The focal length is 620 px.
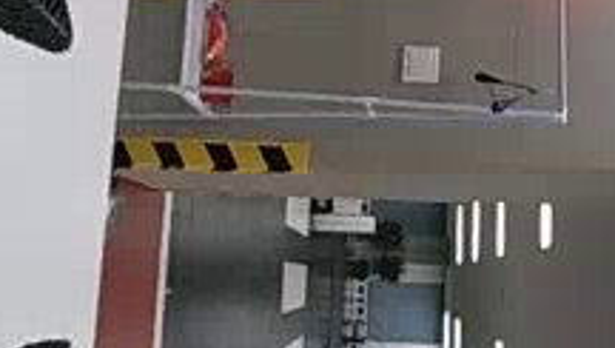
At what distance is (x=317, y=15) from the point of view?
7.078ft

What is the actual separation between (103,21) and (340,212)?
875.0cm

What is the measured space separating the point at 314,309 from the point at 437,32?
780.8 cm

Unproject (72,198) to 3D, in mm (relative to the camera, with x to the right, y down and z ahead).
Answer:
(-194, 20, 508)

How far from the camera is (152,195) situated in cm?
292.4

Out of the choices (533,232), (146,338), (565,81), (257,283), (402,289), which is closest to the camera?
(565,81)

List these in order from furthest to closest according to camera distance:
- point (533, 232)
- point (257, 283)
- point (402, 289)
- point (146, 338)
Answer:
point (402, 289) → point (533, 232) → point (257, 283) → point (146, 338)

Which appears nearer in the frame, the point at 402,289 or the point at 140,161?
the point at 140,161

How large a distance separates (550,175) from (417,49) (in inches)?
24.17

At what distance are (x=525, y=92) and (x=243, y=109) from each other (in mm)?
924

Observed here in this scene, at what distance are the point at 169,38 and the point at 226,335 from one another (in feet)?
9.031

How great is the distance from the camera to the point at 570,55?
201.3 cm

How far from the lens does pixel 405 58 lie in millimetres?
2076

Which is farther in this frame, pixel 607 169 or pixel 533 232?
pixel 533 232

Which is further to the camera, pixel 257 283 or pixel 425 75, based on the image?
pixel 257 283

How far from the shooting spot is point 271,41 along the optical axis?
216.1 centimetres

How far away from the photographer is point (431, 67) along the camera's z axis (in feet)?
6.763

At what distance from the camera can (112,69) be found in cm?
57.2

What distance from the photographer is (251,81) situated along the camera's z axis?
2142 mm

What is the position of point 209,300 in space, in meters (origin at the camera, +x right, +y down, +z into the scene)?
(-0.636, 0.822, 3.971)

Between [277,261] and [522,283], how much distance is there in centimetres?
302.7

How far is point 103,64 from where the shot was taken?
55.6cm

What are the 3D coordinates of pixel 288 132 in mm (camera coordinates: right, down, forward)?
(-63, -138, 2092)
